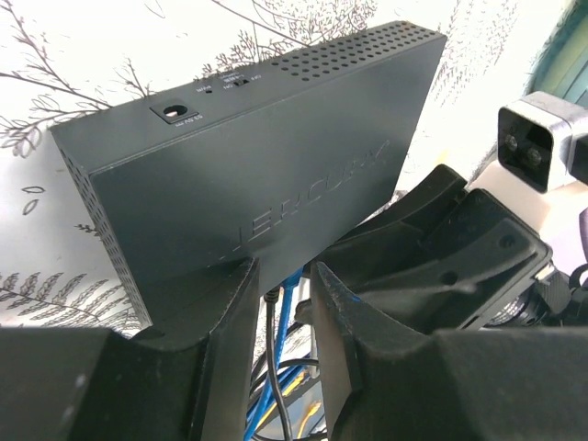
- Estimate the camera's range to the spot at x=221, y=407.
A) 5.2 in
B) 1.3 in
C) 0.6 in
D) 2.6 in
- D) 2.6 in
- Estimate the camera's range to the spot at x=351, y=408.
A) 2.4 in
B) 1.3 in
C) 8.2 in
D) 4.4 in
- A) 2.4 in
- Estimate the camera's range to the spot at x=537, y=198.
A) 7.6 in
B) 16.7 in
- A) 7.6 in
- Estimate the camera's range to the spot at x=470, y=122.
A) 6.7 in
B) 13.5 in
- B) 13.5 in
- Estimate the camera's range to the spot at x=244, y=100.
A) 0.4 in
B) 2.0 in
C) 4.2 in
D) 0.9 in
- C) 4.2 in
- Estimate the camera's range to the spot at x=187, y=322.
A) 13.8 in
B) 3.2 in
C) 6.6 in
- B) 3.2 in
